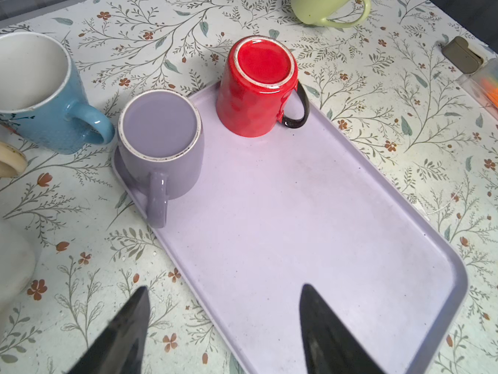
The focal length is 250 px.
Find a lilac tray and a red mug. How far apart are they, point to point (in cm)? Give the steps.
Lilac tray: pixel (311, 223), depth ≈ 30.0 cm
Red mug: pixel (256, 89), depth ≈ 26.3 cm
Difference in the image plane ≈ 15.8 cm
Depth difference = 30.0 - 26.3 = 3.7 cm
Distance = √(difference in the image plane² + depth difference²) = √(15.8² + 3.7²) = 16.2 cm
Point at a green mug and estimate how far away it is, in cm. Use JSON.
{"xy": [318, 0], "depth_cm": 37.6}
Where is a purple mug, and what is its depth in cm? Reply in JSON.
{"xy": [161, 139], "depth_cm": 22.3}
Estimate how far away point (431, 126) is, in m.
0.40
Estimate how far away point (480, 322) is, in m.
0.29
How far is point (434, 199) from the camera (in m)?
0.34
